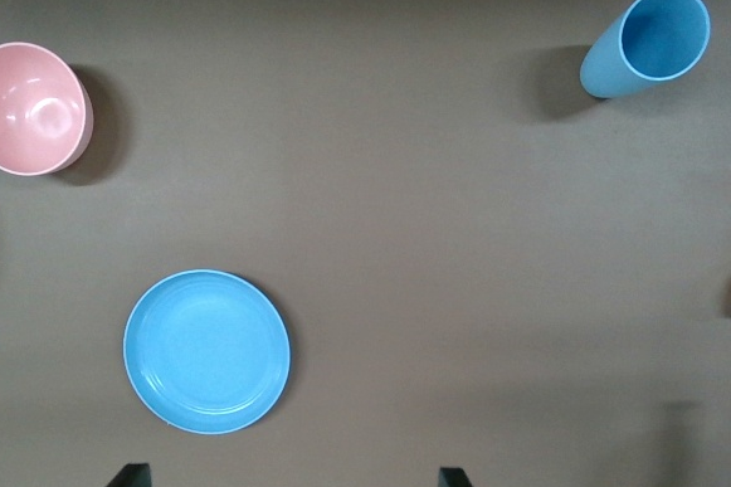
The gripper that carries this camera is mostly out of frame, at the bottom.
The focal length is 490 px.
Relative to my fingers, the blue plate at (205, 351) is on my left.
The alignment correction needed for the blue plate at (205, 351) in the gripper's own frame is 13.8 centimetres left and 5.0 centimetres down.
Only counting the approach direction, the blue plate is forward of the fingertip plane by 42.4 centimetres.
